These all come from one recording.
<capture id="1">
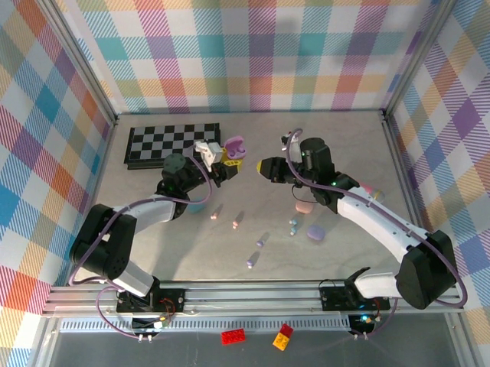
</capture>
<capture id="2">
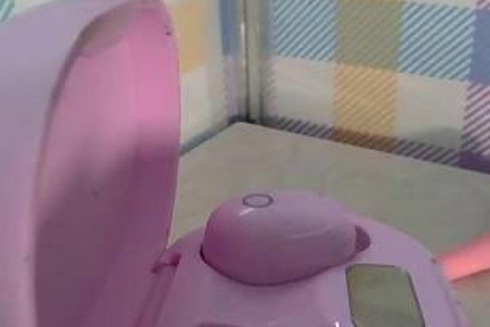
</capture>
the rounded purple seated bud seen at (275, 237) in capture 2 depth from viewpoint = 0.079 m
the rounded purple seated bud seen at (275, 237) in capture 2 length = 0.021 m
